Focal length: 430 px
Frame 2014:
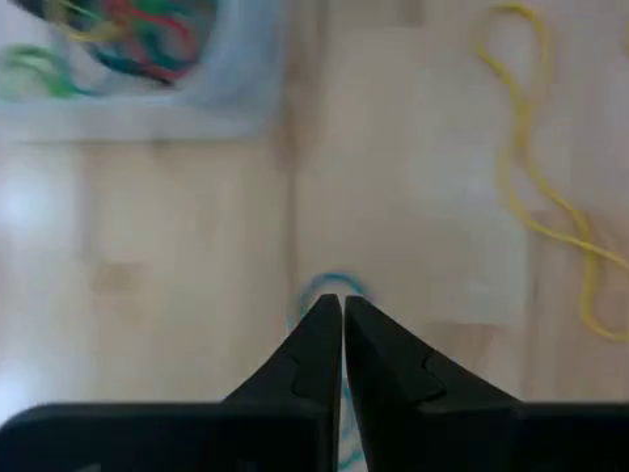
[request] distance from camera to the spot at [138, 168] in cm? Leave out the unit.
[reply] 21.4
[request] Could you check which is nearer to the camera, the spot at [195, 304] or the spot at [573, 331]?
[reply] spot at [573, 331]
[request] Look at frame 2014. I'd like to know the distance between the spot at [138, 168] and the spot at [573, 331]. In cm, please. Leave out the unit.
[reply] 21.2
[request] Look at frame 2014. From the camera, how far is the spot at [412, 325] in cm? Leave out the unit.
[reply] 18.7
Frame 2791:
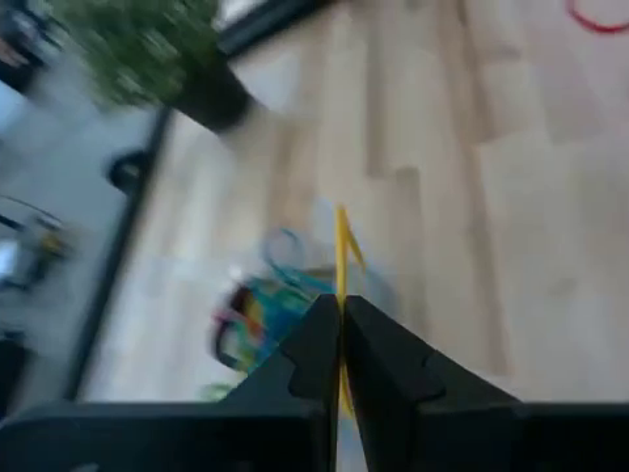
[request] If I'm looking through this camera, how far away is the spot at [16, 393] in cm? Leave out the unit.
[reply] 217.3
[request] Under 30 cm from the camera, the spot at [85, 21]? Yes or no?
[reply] no
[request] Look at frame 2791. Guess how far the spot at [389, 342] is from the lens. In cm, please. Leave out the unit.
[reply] 7.8
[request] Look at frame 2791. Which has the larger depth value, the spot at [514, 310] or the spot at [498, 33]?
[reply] spot at [498, 33]
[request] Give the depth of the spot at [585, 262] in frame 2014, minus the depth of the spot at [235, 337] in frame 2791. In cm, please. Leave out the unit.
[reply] -14.7
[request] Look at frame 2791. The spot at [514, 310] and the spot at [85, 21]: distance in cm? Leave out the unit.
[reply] 39.5
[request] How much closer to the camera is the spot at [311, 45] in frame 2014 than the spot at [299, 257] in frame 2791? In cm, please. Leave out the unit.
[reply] 14.7
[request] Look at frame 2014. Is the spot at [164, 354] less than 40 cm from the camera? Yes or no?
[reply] yes
